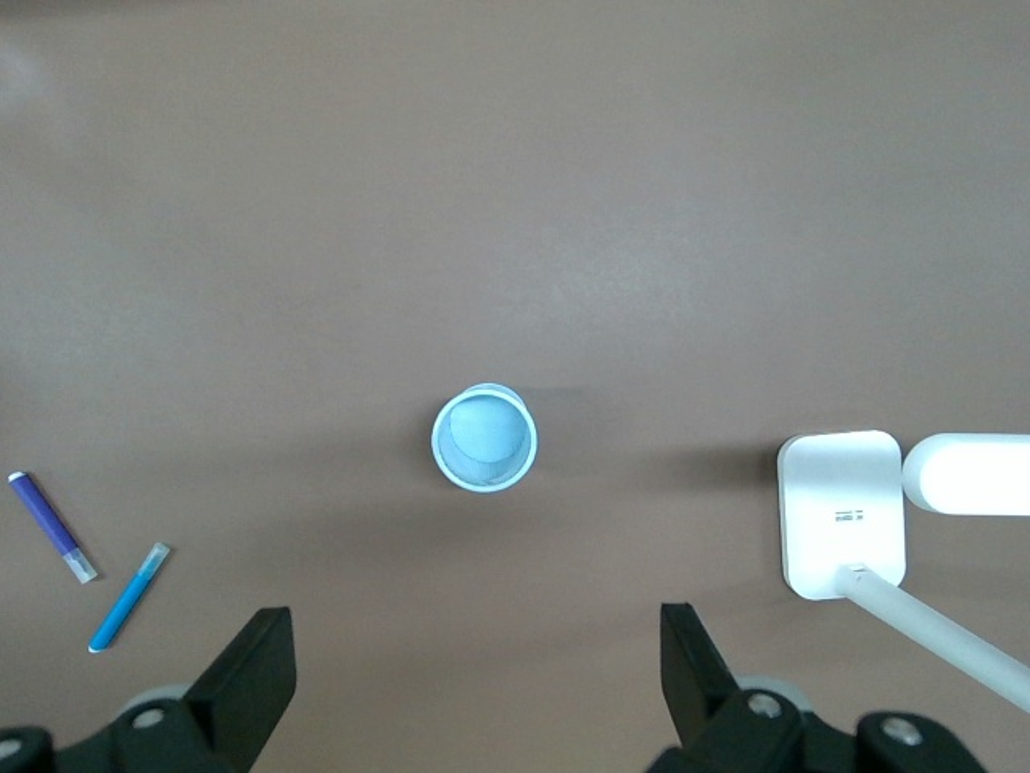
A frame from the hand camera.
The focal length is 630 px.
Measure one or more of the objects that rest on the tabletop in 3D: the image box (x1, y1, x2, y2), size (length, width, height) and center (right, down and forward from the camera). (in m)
light blue cup: [431, 383, 538, 493], [0.092, 0.091, 0.079], [-0.029, 0.047, 0.592] m

